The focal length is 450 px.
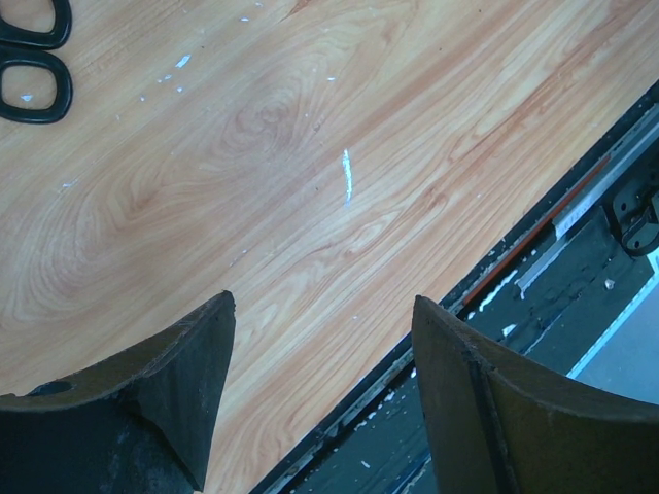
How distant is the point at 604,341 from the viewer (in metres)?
0.387

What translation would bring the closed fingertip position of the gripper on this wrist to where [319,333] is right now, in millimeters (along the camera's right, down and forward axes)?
(-3, 35, 124)

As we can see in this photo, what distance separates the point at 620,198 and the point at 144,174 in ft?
1.161

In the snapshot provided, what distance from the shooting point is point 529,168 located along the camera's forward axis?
320mm

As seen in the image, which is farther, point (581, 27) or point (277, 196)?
point (581, 27)

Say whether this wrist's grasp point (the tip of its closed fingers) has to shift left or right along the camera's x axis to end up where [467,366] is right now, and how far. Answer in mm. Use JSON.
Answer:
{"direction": "right", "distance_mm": 31}

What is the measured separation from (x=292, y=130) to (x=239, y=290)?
93mm

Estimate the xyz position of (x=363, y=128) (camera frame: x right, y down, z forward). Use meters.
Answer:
(0.020, -0.070, 0.262)

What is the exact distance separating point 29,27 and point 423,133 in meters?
0.210

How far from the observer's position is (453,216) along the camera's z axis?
0.982 ft

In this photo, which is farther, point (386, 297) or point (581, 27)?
point (581, 27)

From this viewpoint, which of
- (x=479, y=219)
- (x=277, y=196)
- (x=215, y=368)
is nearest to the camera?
(x=215, y=368)

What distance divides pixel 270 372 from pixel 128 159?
0.142 m

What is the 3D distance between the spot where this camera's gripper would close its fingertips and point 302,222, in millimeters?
112

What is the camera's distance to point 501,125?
11.94 inches

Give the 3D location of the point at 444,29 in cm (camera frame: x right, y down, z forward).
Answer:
(7.0, -13.3, 27.2)

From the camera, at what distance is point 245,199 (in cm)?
24.0

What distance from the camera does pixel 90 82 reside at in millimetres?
202

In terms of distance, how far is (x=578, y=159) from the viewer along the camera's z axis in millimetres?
339

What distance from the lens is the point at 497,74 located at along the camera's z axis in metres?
0.295

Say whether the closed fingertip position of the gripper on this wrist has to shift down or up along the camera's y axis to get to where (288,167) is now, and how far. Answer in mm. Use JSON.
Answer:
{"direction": "up", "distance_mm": 63}

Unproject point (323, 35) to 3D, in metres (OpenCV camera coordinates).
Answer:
(-0.003, -0.115, 0.243)

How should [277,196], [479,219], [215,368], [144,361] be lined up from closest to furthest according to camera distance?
[144,361] → [215,368] → [277,196] → [479,219]

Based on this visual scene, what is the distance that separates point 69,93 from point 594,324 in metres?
0.409

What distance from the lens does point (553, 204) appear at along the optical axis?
13.33 inches

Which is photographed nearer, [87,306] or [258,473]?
[87,306]

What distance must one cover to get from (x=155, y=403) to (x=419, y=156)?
23.7 centimetres
